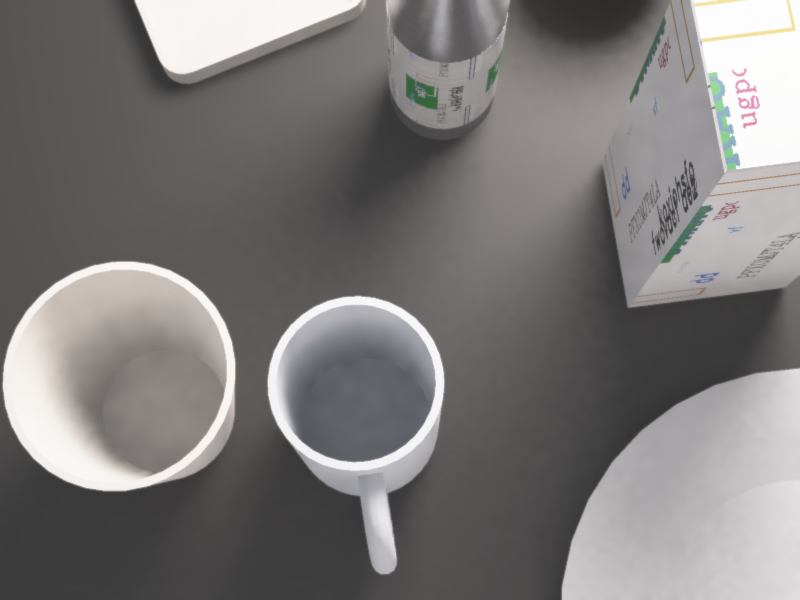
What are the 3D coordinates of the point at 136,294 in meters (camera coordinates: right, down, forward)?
(-0.108, -0.002, 0.534)

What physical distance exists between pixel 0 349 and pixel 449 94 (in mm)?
239

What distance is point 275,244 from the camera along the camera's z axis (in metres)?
0.614

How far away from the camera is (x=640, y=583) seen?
568mm

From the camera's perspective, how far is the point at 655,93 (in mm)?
497

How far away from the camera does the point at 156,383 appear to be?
0.595 meters

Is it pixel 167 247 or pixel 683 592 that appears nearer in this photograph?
pixel 683 592

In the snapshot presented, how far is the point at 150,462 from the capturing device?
58.6 cm

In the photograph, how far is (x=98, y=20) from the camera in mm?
641

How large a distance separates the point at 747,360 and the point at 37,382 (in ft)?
1.036

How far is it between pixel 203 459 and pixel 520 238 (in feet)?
0.606

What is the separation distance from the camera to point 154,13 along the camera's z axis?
0.638 m

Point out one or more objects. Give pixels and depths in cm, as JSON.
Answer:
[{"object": "cup", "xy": [121, 378], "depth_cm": 59.5}]

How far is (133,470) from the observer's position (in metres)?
0.569

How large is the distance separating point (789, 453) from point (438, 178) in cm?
20.5

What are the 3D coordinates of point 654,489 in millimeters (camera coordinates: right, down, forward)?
(112, 84, 572)

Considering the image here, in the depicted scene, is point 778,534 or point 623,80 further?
point 623,80
